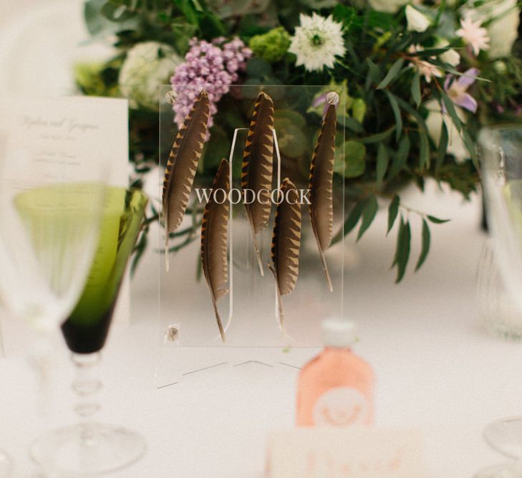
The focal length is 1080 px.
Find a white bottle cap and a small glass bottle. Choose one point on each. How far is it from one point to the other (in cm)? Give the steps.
White bottle cap: at (338, 332), depth: about 63.6 cm
Small glass bottle: at (336, 381), depth: about 64.4 cm
Difference in the image plane: about 3.0 cm
Depth difference = 64.4 - 63.6 = 0.8 cm
Straight-line distance = sqrt(difference in the image plane^2 + depth difference^2) = sqrt(3.0^2 + 0.8^2) = 3.1 cm
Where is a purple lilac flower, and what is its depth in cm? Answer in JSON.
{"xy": [208, 73], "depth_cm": 86.5}
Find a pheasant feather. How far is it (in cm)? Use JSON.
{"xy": [323, 186], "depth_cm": 82.1}
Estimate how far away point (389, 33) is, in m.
0.92
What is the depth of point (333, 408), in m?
0.65
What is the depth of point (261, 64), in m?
0.92
